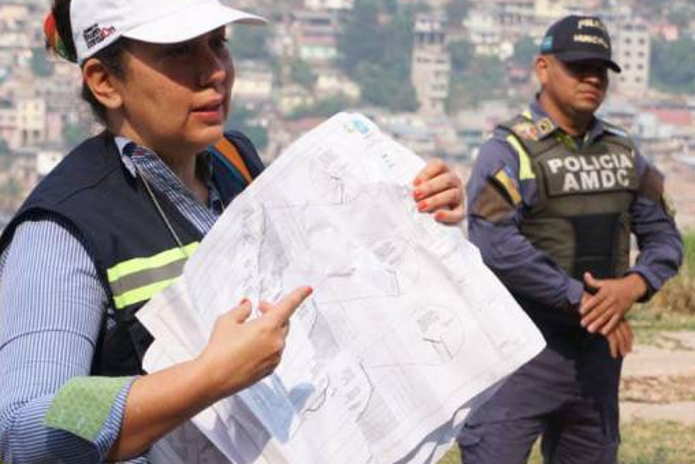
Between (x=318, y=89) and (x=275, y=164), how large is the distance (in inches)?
2625

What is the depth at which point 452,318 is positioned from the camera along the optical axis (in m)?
2.28

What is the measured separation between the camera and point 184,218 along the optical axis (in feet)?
7.24

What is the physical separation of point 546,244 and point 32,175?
162 ft

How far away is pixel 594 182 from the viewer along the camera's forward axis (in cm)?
417

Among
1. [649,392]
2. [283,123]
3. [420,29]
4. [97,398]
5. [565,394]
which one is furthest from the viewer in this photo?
[420,29]

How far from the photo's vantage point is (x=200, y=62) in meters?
2.17

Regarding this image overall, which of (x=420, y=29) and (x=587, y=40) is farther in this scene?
(x=420, y=29)

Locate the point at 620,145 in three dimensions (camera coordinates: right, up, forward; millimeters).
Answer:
(696, 220, 4261)

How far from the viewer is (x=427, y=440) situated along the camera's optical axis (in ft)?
7.17

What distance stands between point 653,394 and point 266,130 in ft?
155

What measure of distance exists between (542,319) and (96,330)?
2.20 metres

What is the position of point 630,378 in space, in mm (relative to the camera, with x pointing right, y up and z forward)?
(1356, -702, 8013)

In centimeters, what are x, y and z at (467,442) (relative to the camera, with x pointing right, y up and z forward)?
(29, -51, 406)

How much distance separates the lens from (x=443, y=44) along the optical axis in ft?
245

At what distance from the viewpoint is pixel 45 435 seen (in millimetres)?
1868

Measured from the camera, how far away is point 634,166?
4264mm

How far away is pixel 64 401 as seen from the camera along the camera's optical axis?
1.87m

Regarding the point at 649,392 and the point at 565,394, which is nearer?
the point at 565,394

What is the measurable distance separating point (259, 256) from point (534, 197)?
7.03 ft

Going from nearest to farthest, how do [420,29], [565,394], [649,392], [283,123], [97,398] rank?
[97,398] < [565,394] < [649,392] < [283,123] < [420,29]

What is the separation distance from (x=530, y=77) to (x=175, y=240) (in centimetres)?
6884

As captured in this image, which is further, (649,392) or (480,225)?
(649,392)
